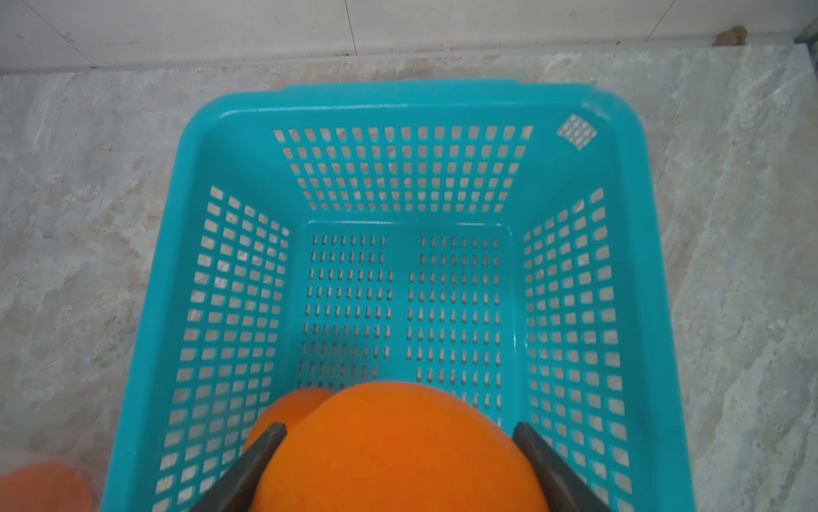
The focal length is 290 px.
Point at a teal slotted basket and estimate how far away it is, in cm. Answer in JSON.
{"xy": [416, 231], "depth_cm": 26.7}
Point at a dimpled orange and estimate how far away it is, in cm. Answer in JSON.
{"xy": [294, 399], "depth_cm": 19.2}
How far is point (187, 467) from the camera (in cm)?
16.8
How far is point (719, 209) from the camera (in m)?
0.24
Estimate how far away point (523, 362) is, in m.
0.23
